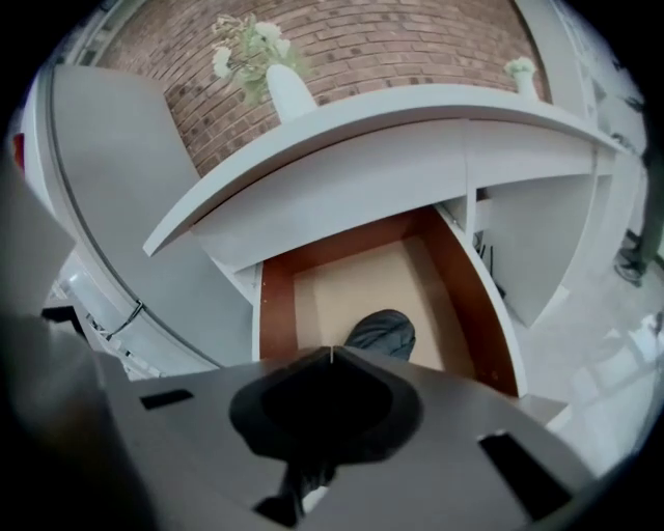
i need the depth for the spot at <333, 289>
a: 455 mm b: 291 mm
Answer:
b: 291 mm
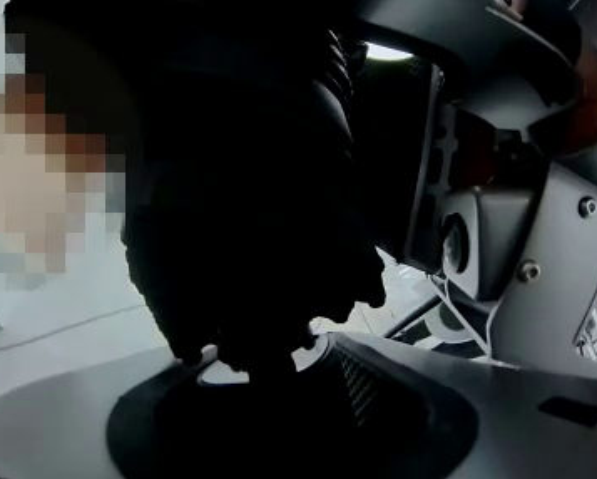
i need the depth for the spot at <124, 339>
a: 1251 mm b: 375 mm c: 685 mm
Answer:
c: 685 mm
